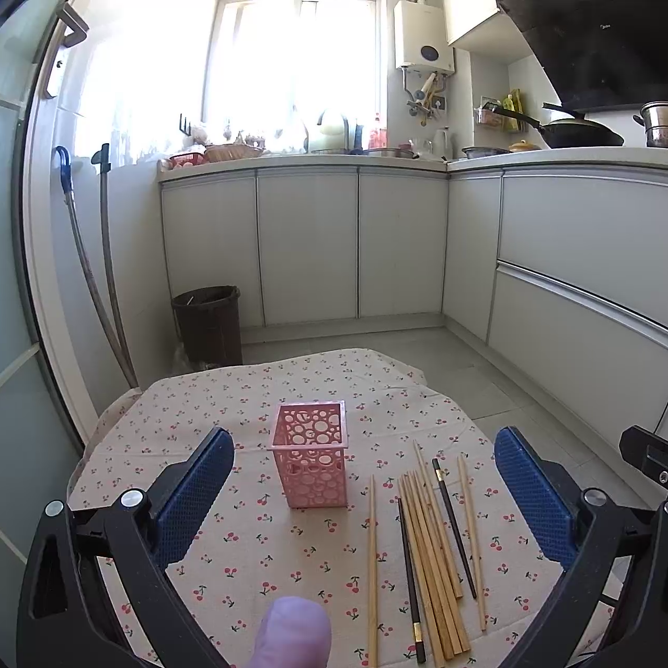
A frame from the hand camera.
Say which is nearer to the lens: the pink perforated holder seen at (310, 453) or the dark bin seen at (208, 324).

the pink perforated holder

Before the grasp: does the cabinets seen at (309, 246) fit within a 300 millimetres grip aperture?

no

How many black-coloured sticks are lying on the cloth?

Two black sticks

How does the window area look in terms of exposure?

It is overexposed, with bright daylight washing out the view outside.

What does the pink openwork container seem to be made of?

It seems to be made of plastic.

